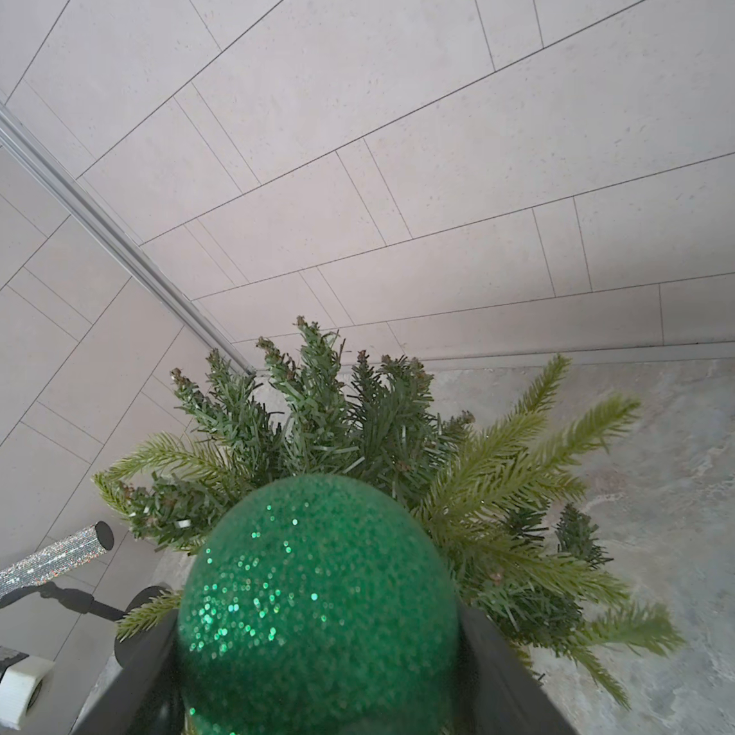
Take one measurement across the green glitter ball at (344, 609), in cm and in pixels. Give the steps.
Real size ≈ 5.1 cm
Opposite edges: (180, 609), (456, 609)
Size in pixels = 456 - 180 = 276 px
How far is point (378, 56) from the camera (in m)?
0.39
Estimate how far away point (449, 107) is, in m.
0.40
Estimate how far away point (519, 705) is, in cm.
6.0
